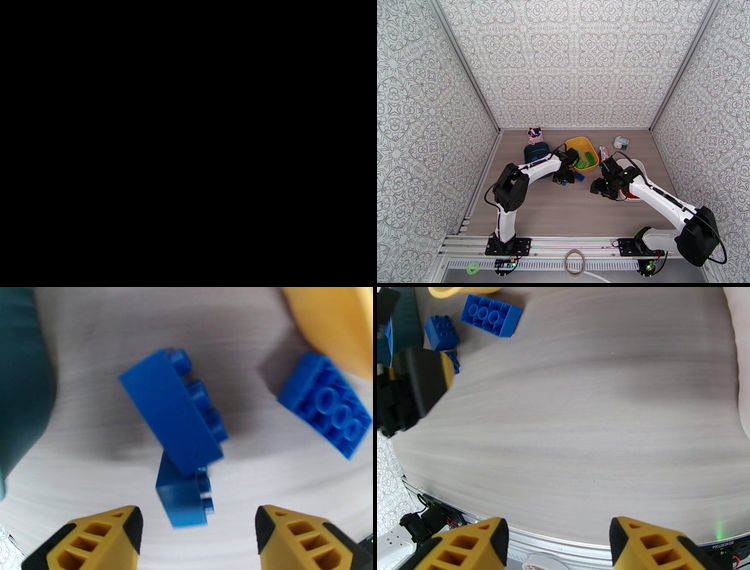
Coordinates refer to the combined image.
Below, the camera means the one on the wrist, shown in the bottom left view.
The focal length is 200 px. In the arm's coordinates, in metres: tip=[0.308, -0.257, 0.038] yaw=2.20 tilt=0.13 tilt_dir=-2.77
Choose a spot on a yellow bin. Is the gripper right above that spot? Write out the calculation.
Yellow bin: at (336, 320)
Spot straight below the gripper: (196, 521)
Offset right in the image ≈ 0.047 m
Offset up in the image ≈ 0.097 m
Image right, in the arm's axes = (cos(yaw), sin(yaw)) = (cos(2.20), sin(2.20)) = (-0.589, 0.808)
Image up, in the arm's axes = (-sin(yaw), cos(yaw)) = (-0.808, -0.589)
Move = offset right × image right + offset up × image up = 0.047 × (-0.589, 0.808) + 0.097 × (-0.808, -0.589) = (-0.106, -0.019) m
Target = tip + move = (0.308, -0.257) + (-0.106, -0.019) = (0.202, -0.276) m
Length of the move = √((-0.106)² + (-0.019)²) = 0.108 m
Lined up (within 0.02 m)? 0.108 ≥ 0.02, so no
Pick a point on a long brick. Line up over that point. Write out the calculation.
Long brick: at (175, 410)
Spot straight below the gripper: (196, 521)
Offset right in the image ≈ -0.009 m
Offset up in the image ≈ 0.059 m
Image right, in the arm's axes = (cos(yaw), sin(yaw)) = (cos(2.20), sin(2.20)) = (-0.589, 0.808)
Image up, in the arm's axes = (-sin(yaw), cos(yaw)) = (-0.808, -0.589)
Move = offset right × image right + offset up × image up = -0.009 × (-0.589, 0.808) + 0.059 × (-0.808, -0.589) = (-0.042, -0.042) m
Target = tip + move = (0.308, -0.257) + (-0.042, -0.042) = (0.266, -0.299) m
Length of the move = √((-0.042)² + (-0.042)²) = 0.059 m
Lined up before moving (within 0.02 m)? 0.059 ≥ 0.02, so no
